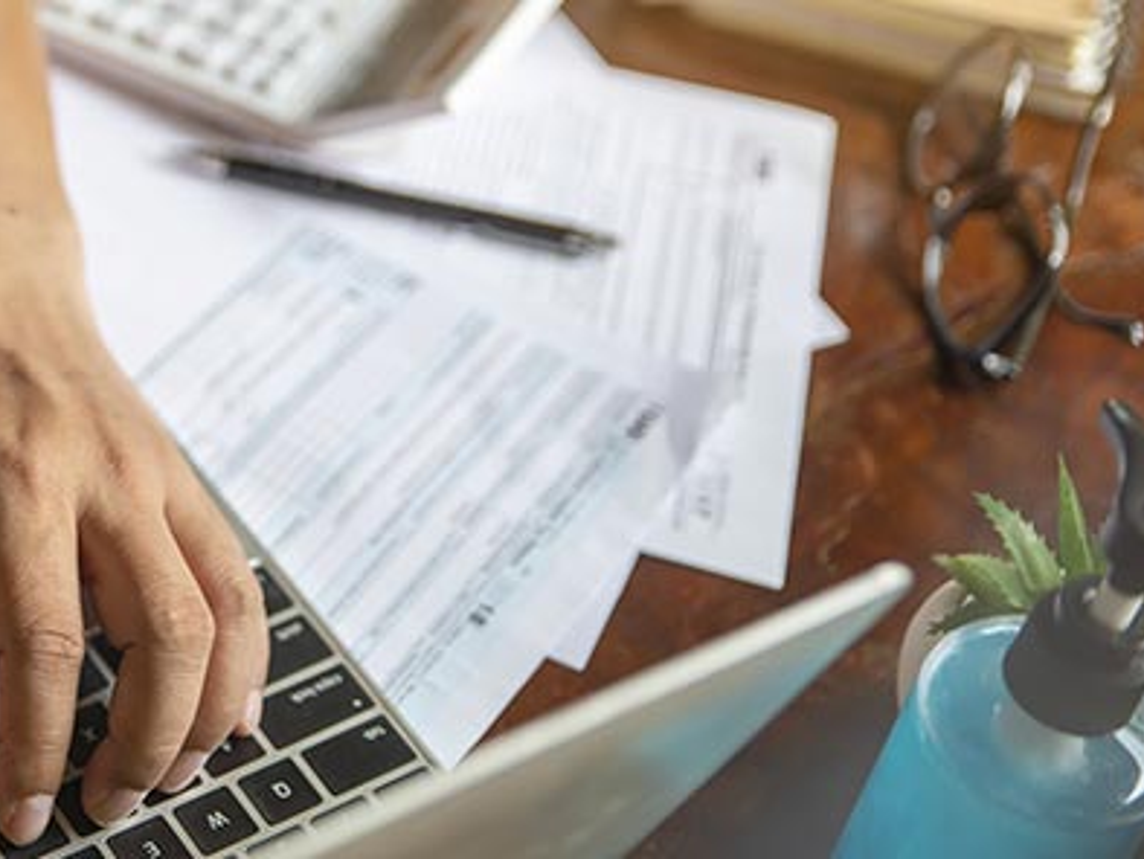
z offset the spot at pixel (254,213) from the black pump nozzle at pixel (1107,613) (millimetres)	279
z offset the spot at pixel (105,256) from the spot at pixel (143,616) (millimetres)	146
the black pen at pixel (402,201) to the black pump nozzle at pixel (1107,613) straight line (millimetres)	334
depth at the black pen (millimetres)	1001
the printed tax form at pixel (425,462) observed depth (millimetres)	936
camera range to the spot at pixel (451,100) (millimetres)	1007
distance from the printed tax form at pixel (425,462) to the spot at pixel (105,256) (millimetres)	125
